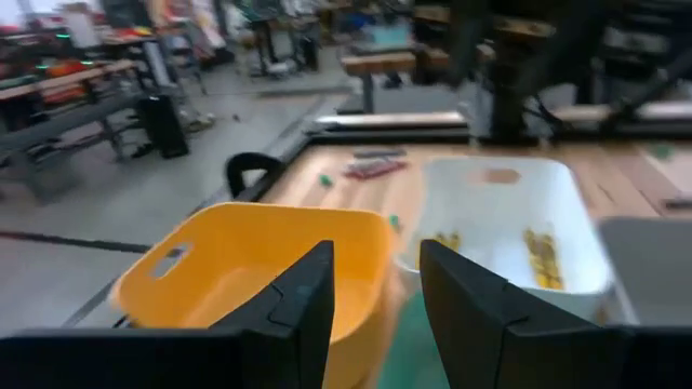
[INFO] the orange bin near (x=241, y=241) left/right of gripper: left
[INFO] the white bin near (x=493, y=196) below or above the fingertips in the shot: above
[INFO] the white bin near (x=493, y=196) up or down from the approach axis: down
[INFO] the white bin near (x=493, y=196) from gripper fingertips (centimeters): 31.8
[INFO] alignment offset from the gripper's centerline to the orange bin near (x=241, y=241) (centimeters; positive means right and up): [-12.5, -11.6]
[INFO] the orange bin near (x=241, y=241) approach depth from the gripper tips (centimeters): 23.8
